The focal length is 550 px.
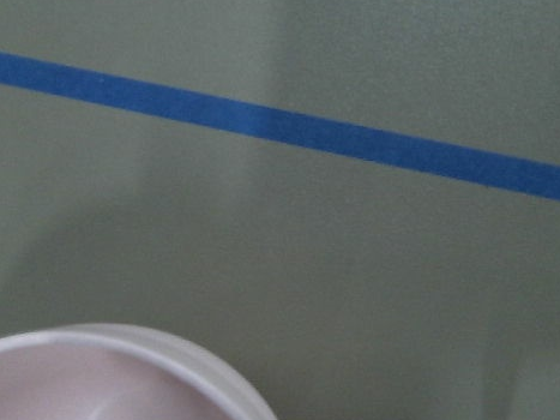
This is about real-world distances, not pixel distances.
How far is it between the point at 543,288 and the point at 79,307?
6.13 inches

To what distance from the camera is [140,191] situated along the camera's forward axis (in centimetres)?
18.8

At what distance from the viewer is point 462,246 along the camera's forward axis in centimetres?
17.6

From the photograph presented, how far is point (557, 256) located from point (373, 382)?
7.1 cm

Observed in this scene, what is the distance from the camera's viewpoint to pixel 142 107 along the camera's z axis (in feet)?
0.611

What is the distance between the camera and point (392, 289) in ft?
0.589

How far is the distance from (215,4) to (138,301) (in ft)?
0.336

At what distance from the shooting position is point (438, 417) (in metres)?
0.180

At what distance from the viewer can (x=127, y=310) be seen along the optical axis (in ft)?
0.630

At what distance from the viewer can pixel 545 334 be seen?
17.4 centimetres

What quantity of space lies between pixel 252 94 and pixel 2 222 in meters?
0.099

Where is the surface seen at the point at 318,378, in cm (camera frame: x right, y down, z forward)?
(1.3, 5.7, 18.5)

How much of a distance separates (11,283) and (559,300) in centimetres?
18.6

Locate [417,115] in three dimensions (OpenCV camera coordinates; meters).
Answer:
(0.043, -0.030, 0.175)

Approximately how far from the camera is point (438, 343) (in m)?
0.179

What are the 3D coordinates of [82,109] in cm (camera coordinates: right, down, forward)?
(-6.7, -3.4, 18.9)

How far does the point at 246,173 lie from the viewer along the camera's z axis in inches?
7.22

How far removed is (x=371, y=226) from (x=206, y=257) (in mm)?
56
